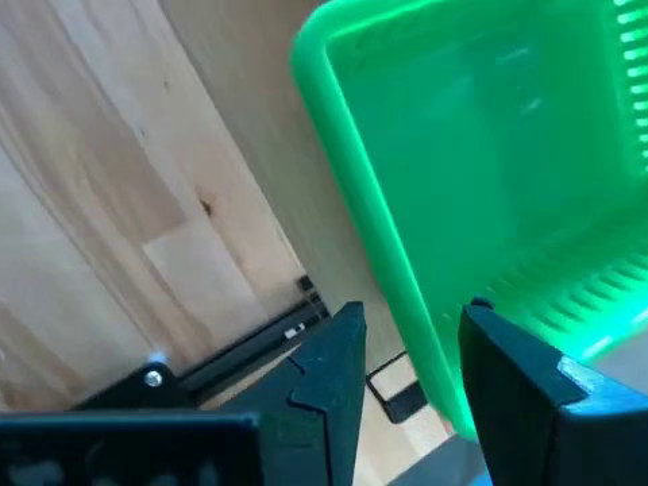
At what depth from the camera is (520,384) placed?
0.068 meters

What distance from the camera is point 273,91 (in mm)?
311

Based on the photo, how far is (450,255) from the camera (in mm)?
319

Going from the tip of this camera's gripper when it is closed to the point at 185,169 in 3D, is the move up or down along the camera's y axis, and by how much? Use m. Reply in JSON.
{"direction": "up", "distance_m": 0.068}

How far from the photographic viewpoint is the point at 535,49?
310 mm

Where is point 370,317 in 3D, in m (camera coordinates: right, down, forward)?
(0.039, 0.061, 0.356)

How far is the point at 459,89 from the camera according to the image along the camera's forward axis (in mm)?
302

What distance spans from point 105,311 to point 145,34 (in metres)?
0.179

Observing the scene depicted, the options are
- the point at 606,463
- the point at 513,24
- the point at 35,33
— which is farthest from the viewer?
the point at 513,24

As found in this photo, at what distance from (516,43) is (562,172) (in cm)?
10.6

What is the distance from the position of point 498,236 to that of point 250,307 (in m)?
0.196

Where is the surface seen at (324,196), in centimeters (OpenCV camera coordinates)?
(0.2, -3.5, 33.5)

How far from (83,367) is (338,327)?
0.921 ft

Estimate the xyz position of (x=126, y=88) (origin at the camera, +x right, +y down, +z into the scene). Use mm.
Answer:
(-122, -96, 287)

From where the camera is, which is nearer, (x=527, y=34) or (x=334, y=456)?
(x=334, y=456)

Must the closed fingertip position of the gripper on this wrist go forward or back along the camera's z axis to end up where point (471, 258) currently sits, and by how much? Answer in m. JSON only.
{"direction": "forward", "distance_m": 0.215}

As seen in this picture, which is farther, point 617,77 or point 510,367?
point 617,77

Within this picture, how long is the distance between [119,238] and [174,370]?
10.0cm

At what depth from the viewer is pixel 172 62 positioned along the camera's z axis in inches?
11.45

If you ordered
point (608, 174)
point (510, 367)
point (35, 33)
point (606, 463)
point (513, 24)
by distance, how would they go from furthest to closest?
point (608, 174) → point (513, 24) → point (35, 33) → point (510, 367) → point (606, 463)

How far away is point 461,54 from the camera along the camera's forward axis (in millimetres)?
297

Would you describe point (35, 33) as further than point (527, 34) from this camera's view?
No

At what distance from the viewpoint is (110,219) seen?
0.297 m

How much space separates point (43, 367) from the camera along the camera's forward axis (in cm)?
30.2

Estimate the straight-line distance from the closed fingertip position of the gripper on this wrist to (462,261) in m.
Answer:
0.229

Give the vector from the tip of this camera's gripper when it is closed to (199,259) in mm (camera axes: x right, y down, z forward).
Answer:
(-109, -7, 209)

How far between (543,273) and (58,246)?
32.7cm
